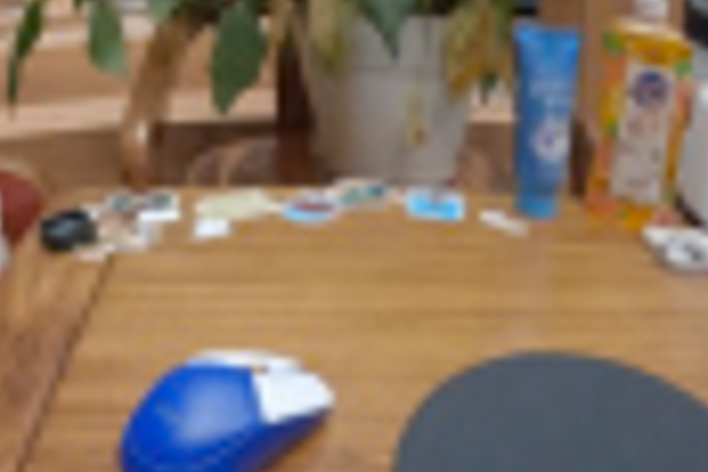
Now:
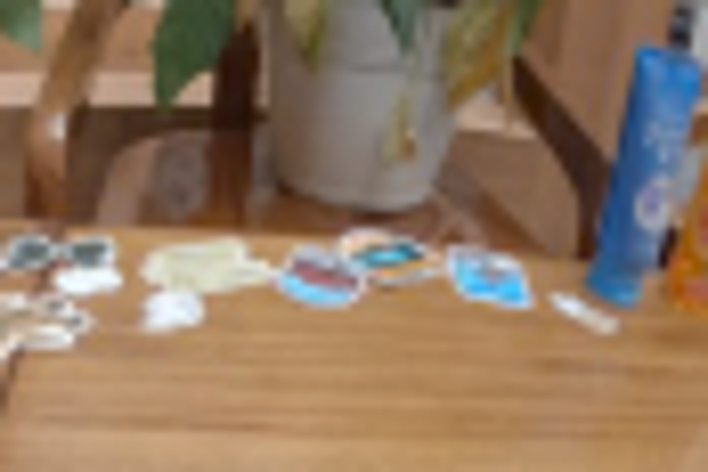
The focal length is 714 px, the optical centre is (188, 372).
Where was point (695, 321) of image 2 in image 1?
[603, 225]
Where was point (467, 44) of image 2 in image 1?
[458, 47]
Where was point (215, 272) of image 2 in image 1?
[241, 208]
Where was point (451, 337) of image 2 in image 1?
[393, 236]
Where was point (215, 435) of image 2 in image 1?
[228, 284]
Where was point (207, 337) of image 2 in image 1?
[231, 241]
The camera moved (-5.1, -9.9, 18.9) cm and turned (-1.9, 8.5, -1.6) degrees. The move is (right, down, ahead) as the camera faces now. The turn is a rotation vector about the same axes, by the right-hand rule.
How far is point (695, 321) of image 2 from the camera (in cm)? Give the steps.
Match in image 1: (603, 225)
Lens distortion: too large to triangulate
Depth by eye ≈ 37.3 cm
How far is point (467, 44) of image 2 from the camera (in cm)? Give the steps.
Match in image 1: (458, 47)
Lens distortion: too large to triangulate
Depth by eye ≈ 65.6 cm
